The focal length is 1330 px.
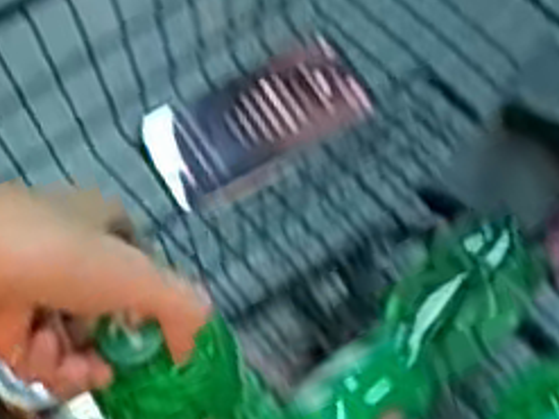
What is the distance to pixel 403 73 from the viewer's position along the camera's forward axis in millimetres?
960

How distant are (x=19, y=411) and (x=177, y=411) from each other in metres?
0.163

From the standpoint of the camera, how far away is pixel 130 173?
93.1 centimetres

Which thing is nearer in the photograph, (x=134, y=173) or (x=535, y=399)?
(x=535, y=399)

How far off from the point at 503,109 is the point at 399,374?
225mm

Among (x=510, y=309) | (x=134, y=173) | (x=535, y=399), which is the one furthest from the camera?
(x=134, y=173)

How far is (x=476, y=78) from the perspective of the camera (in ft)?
3.137

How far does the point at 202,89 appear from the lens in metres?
0.935

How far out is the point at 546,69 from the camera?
976mm

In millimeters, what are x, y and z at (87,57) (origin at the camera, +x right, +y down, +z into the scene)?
(-119, -94, 819)

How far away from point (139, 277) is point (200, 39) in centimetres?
43.0

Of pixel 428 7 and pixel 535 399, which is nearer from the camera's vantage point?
pixel 535 399

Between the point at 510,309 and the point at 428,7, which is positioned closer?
the point at 510,309

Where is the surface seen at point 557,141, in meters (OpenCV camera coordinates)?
(0.185, -0.046, 0.929)

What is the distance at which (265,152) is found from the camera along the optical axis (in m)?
0.925

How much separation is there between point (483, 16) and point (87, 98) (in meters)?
0.310

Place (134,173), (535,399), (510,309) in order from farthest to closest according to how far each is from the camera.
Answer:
(134,173), (510,309), (535,399)

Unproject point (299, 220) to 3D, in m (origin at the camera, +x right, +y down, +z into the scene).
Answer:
(0.013, 0.008, 0.917)

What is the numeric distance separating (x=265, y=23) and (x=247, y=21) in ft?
0.065

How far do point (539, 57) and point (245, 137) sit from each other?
223 mm

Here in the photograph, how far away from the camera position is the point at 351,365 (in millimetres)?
800

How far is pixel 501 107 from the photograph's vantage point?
0.936 m

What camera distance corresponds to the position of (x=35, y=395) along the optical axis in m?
0.710
